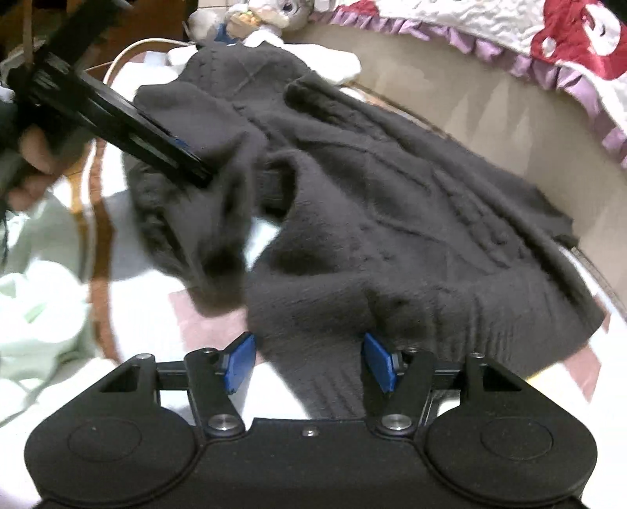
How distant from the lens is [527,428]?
0.151 ft

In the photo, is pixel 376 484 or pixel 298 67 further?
pixel 298 67

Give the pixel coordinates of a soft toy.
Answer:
[274,11]

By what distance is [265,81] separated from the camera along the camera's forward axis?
42.2 centimetres

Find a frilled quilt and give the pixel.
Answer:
(528, 39)

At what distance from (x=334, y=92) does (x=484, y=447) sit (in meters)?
0.438

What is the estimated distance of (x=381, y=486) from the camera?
0.041 metres

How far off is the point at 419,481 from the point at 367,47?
815 mm

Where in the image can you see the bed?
(212, 334)

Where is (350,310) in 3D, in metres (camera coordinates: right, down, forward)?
(0.021, 0.015, 0.139)

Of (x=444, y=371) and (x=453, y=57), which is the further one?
(x=453, y=57)

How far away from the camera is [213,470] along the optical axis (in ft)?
0.144

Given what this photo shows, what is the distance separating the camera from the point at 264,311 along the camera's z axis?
14.3cm

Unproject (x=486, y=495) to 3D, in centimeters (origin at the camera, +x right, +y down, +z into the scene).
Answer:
(3.1, 3.7, 3.3)

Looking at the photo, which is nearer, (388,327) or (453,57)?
(388,327)

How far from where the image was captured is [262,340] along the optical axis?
0.468 feet

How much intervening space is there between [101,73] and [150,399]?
877 mm

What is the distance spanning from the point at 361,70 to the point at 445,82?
25.9 cm

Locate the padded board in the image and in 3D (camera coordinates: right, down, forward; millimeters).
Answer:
[490,118], at (331, -293, 398)

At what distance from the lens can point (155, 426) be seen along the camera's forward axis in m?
0.052

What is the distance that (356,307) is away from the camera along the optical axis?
5.47 inches
